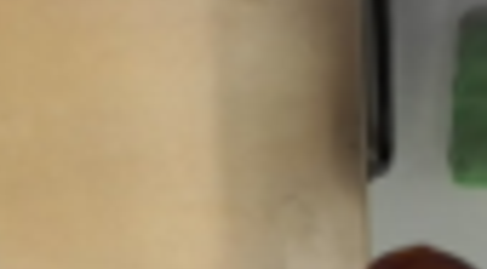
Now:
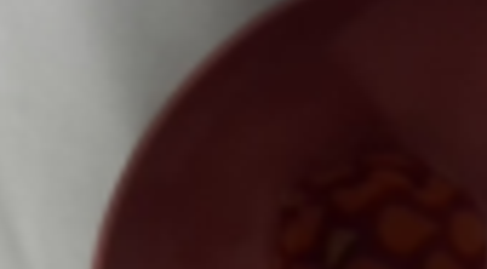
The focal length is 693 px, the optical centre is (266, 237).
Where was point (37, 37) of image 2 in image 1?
out of view
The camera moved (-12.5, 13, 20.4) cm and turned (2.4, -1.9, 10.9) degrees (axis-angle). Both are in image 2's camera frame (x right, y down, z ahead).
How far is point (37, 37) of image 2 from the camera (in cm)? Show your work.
In image 1: out of view, so can't triangulate
Depth ≈ 19.7 cm
